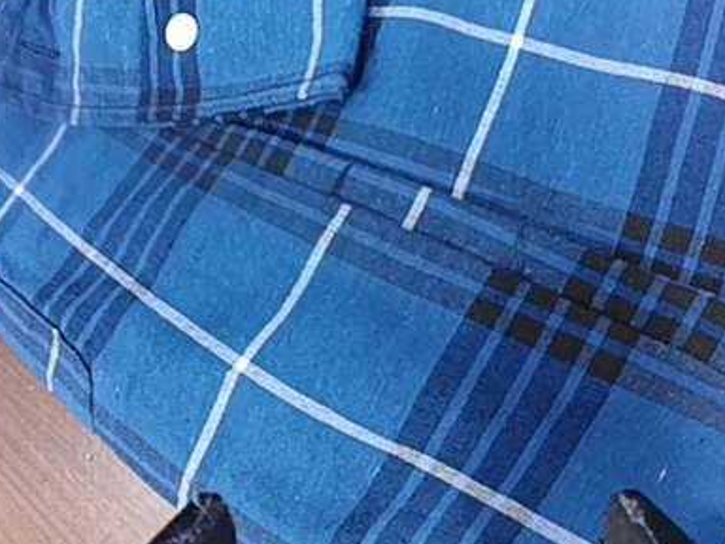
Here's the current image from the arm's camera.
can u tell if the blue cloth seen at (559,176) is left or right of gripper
right
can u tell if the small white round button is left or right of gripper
left
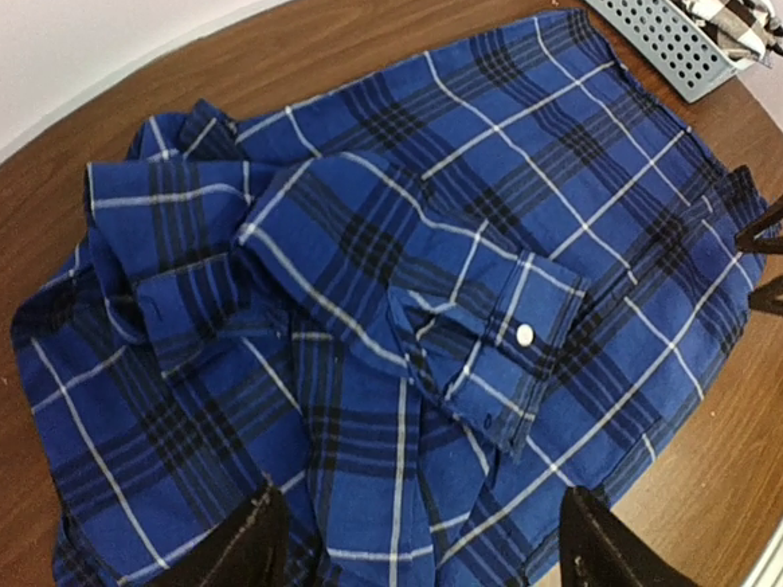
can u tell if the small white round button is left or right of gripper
right
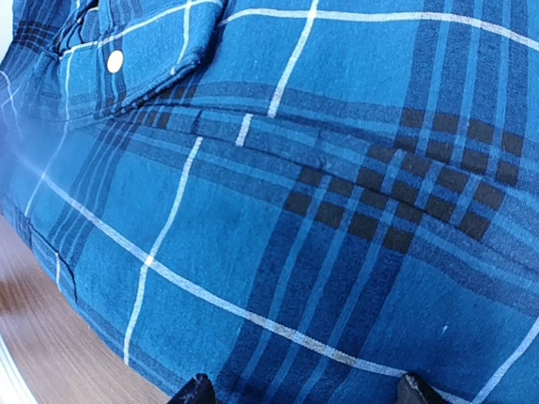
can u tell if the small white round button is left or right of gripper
left
